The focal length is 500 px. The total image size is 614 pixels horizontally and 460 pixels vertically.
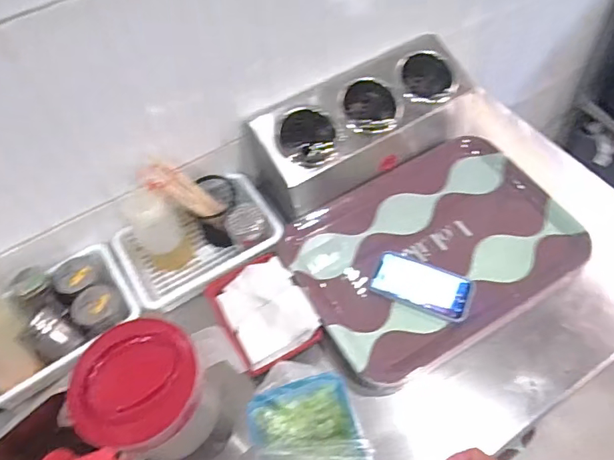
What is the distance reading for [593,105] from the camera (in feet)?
4.956

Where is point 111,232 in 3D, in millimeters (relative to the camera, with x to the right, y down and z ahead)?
(-324, 4, 851)

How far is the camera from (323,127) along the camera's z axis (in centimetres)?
82.4

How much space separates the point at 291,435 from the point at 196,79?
0.511 metres

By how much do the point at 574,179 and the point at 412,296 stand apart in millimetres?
460

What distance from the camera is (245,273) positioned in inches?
32.48

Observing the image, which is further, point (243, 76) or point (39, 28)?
point (243, 76)

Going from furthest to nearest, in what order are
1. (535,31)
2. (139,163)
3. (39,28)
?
(535,31) → (139,163) → (39,28)

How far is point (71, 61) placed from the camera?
63.1 centimetres

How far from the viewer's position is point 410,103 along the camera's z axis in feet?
2.874

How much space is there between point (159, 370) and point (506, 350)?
521 millimetres

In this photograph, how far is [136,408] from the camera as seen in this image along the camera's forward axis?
0.556 meters

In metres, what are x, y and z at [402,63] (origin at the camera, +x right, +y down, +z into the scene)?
(0.164, -0.286, 0.852)

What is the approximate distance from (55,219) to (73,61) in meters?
0.271

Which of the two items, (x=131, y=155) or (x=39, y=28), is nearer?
(x=39, y=28)

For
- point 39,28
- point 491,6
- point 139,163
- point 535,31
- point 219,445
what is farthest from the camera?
point 535,31

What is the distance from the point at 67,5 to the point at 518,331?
742 millimetres

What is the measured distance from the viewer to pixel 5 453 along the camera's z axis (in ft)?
2.292

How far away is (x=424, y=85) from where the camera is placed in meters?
0.942

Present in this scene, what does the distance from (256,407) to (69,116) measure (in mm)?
455

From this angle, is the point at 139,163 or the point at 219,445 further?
the point at 139,163

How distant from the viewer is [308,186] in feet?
2.941

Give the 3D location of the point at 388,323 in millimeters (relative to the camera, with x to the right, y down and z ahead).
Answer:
(121, 138, 737)
